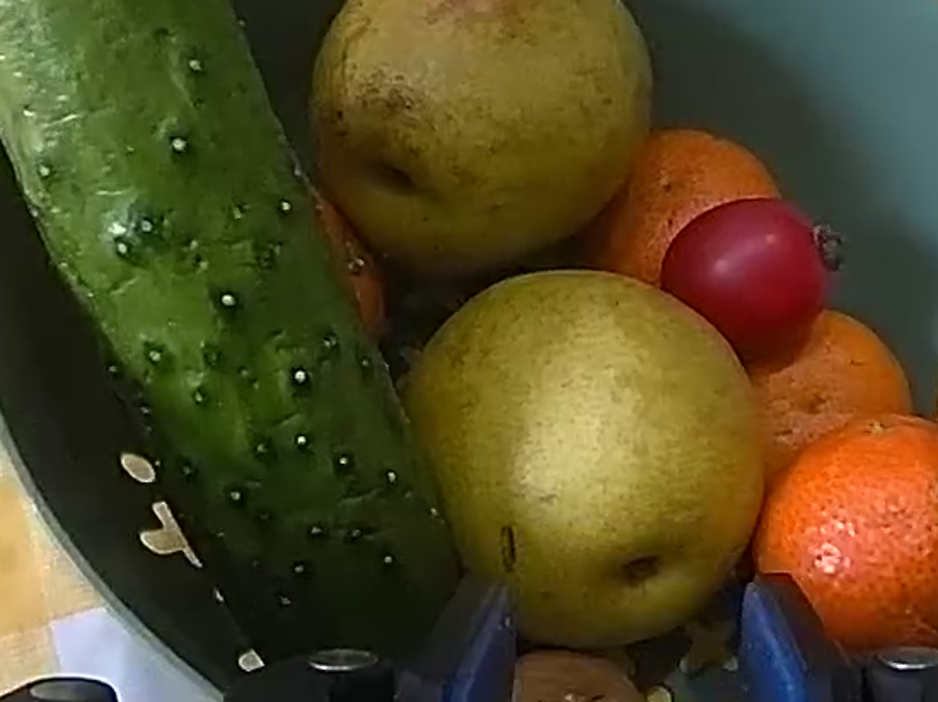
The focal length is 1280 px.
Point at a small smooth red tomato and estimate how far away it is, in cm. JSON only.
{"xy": [751, 263], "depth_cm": 22.6}
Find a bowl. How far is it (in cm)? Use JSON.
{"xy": [788, 31], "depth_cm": 26.6}
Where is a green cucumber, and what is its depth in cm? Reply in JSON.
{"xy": [164, 186], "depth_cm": 15.0}
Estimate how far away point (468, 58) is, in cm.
21.1
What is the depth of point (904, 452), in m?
0.20
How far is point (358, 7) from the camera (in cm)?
21.9
